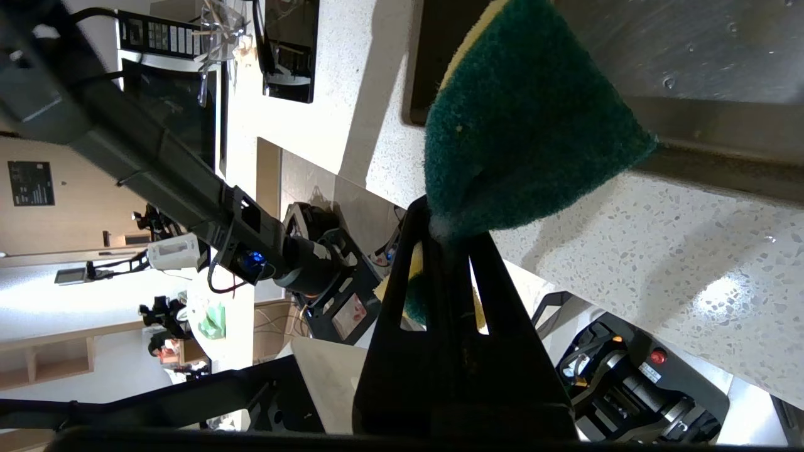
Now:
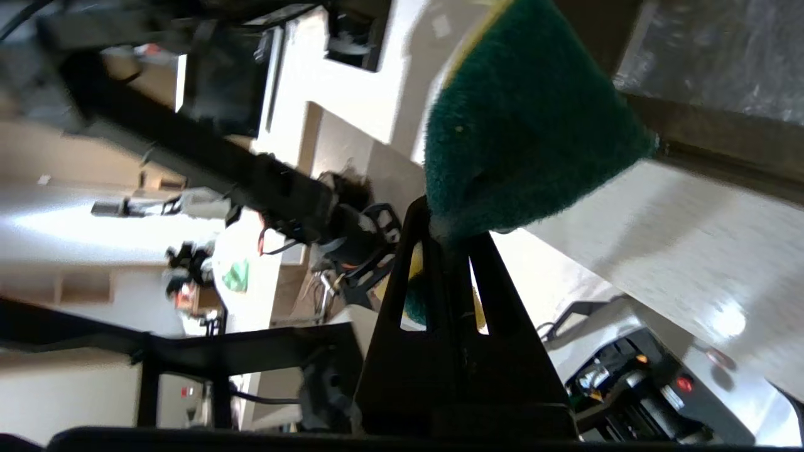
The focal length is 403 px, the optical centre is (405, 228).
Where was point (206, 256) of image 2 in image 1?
[180, 307]
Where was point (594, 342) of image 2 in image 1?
[571, 330]
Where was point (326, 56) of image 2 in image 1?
[266, 94]
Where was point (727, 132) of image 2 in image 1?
[635, 116]
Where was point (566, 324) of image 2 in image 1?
[543, 317]
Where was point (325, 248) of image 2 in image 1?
[282, 282]
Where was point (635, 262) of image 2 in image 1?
[555, 252]
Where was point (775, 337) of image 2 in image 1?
[676, 304]
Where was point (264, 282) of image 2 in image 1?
[241, 324]
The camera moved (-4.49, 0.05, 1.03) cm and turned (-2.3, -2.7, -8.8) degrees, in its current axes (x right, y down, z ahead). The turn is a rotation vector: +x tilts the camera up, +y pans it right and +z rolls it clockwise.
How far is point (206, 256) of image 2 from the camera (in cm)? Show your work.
Match in image 1: (180, 307)
Lens distortion: small
Without the rotation = (180, 307) rotated by (2.3, 2.7, 8.8) degrees = (197, 256)
Disparity in x = 197 − 206 = -9 px, too small to triangulate
Depth by eye ≈ 200.5 cm
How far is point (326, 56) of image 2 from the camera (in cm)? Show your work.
Match in image 1: (266, 94)
Lens distortion: small
Without the rotation = (266, 94) rotated by (2.3, 2.7, 8.8) degrees = (308, 59)
Disparity in x = 308 − 326 = -18 px
Pixels from centre = 308 − 405 = -97 px
Depth = (focal length × move right − pixels from centre × move ahead) ÷ disparity = (403 × (-4.49) − (-97) × 1.03) ÷ (-18) = (-1809.47 − (-99.91)) ÷ (-18) = -1709.56 ÷ (-18) = 95.0 cm
